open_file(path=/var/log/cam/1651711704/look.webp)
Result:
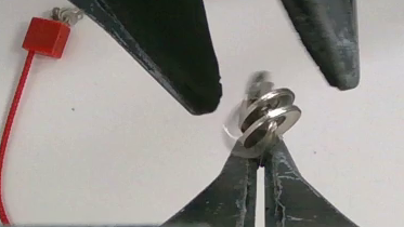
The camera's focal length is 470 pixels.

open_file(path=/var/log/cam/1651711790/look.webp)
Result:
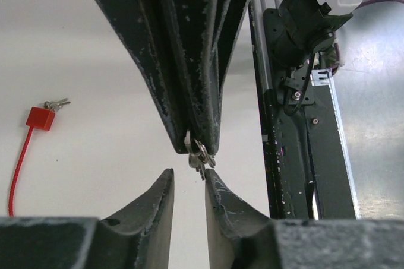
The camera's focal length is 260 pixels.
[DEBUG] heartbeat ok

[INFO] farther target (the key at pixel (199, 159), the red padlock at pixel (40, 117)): The red padlock
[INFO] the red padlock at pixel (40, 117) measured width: 37 mm
